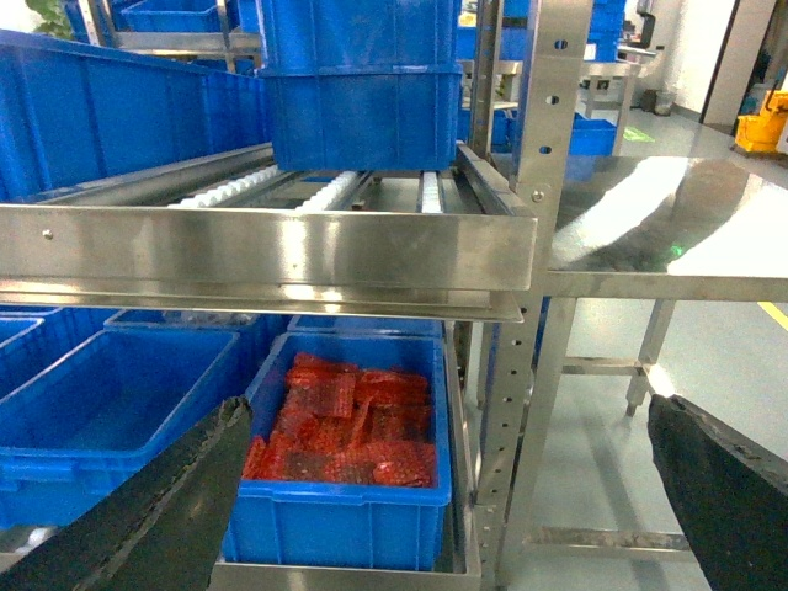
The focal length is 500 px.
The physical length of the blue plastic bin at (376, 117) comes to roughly 31.2 cm.
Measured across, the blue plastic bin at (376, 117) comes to 16.0 cm.
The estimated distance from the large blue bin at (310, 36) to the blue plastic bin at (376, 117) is 16.3 cm.
